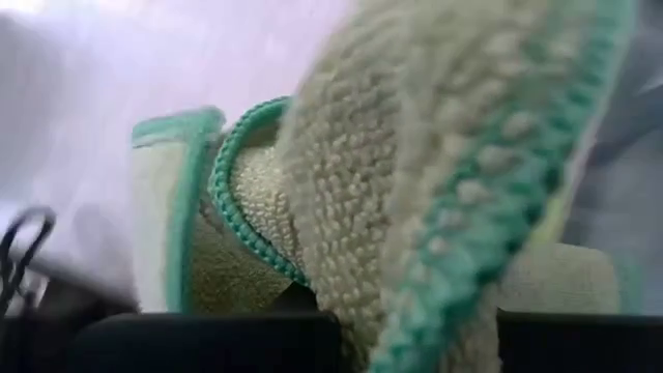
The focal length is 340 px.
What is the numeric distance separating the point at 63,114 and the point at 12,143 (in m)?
0.053

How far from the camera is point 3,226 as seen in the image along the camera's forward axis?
0.985 feet

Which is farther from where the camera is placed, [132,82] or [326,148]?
[132,82]

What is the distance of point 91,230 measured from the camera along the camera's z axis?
11.78 inches

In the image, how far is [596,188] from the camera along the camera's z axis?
295 millimetres

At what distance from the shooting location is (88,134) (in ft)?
0.995

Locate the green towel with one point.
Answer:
(415, 280)

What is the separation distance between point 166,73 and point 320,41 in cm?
14.4

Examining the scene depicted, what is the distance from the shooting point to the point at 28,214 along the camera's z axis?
30.0 cm

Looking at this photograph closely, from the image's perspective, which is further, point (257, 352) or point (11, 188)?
point (11, 188)

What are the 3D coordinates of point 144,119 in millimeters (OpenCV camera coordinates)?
(-172, -64, 303)

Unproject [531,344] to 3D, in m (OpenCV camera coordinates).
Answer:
(0.021, 0.017, 0.036)

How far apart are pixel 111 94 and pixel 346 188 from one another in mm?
321

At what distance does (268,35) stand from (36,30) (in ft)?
0.709

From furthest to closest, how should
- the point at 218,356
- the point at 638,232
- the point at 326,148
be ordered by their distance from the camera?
the point at 638,232 > the point at 326,148 > the point at 218,356

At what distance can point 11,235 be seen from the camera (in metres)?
0.300

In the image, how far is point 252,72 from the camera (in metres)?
0.304

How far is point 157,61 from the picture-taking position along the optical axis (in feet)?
1.002
